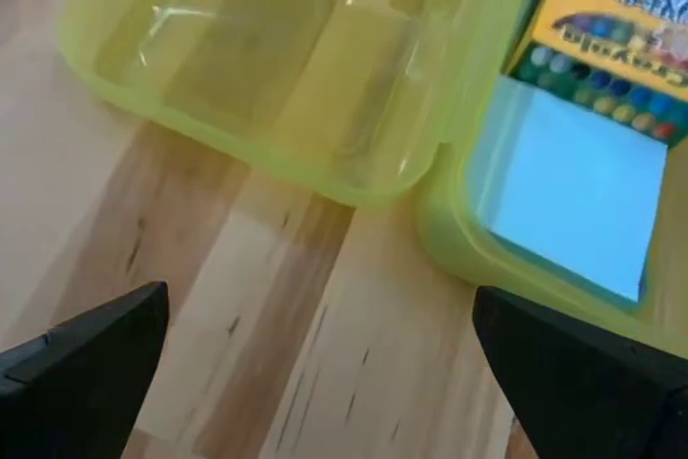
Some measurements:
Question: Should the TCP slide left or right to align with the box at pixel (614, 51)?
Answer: Right

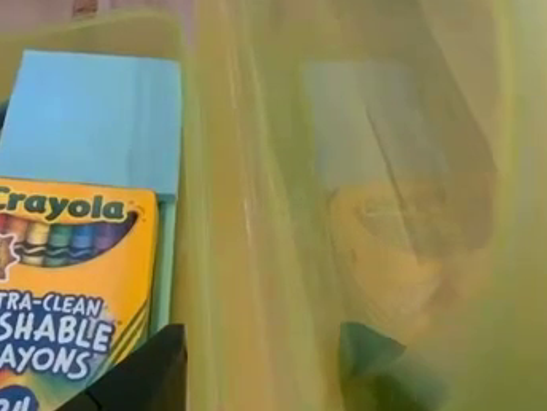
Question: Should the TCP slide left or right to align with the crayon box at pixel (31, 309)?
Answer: Left

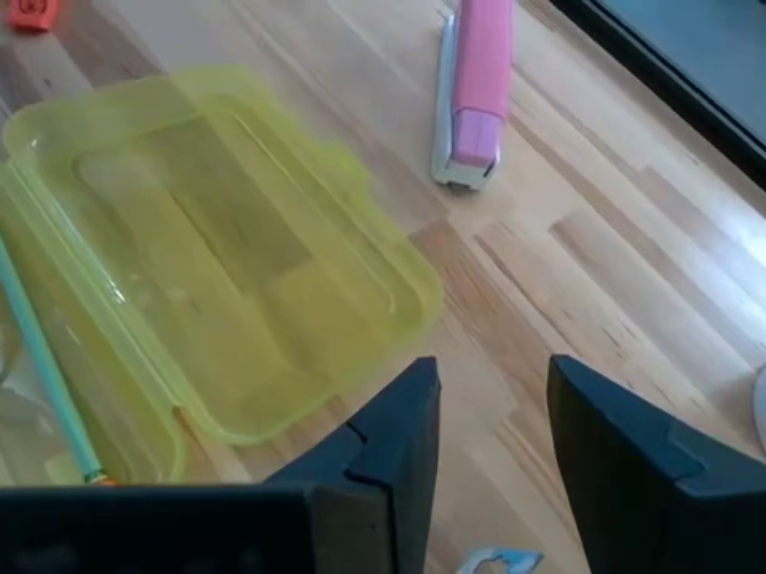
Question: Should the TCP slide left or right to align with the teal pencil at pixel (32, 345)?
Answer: Left

